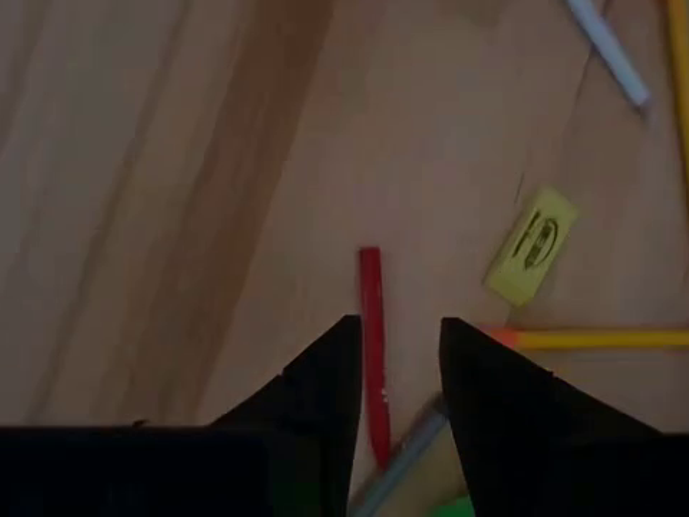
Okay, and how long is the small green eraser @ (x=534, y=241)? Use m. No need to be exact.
Roughly 0.05 m at its longest.
